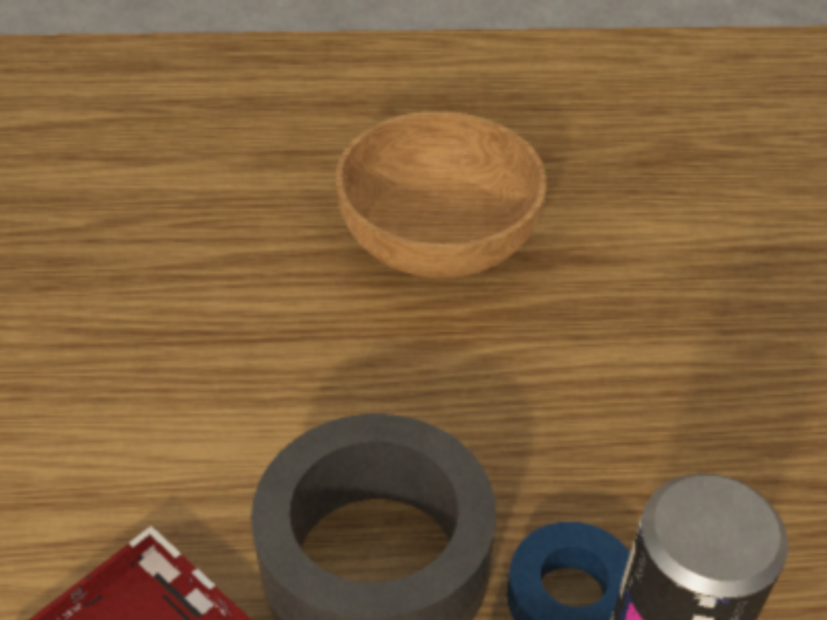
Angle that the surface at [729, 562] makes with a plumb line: 90 deg
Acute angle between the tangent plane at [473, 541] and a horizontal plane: 0 deg
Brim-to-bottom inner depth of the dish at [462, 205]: 3.7 cm
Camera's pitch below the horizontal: 46 deg
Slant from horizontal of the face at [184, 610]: 0 deg
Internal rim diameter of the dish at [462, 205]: 11.7 cm
